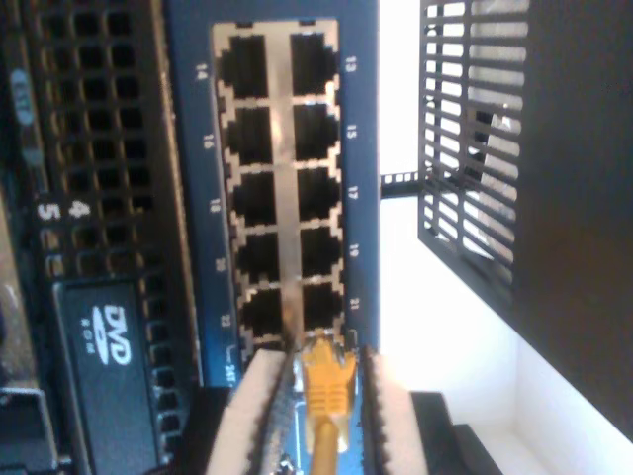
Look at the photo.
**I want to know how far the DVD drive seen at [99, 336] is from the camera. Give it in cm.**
13.0cm

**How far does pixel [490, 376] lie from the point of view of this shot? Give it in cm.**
308.6cm

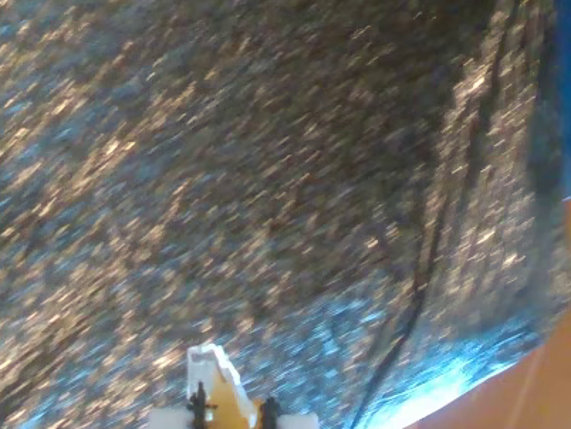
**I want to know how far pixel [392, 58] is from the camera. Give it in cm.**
28.4cm

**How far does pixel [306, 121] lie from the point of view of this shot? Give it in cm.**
27.1cm

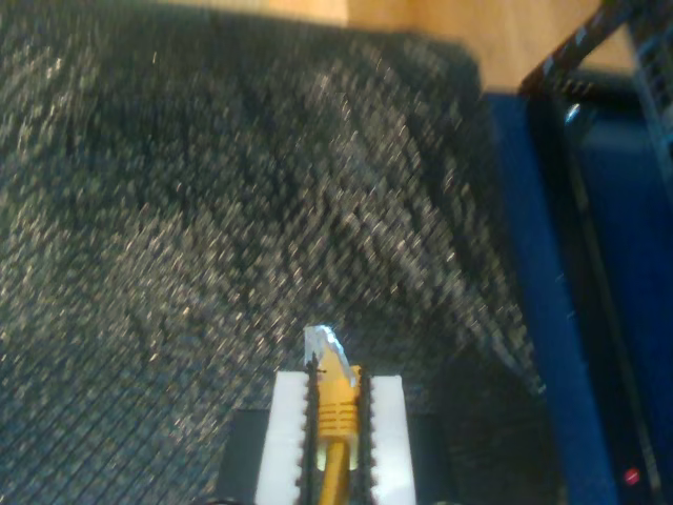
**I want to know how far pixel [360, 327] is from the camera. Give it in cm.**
43.5cm

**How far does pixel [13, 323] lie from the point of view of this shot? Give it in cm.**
35.6cm

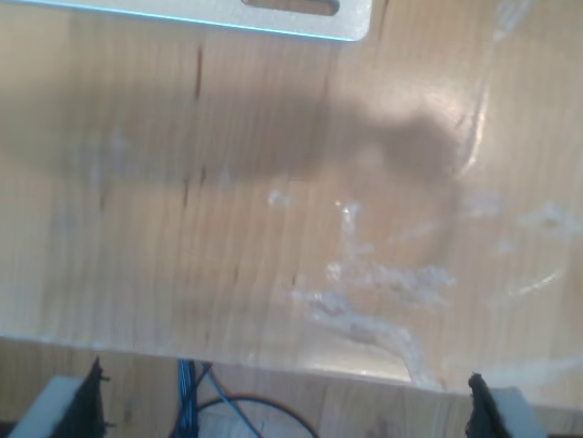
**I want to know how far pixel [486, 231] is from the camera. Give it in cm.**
22.3cm

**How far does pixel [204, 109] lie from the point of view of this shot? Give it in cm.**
21.5cm

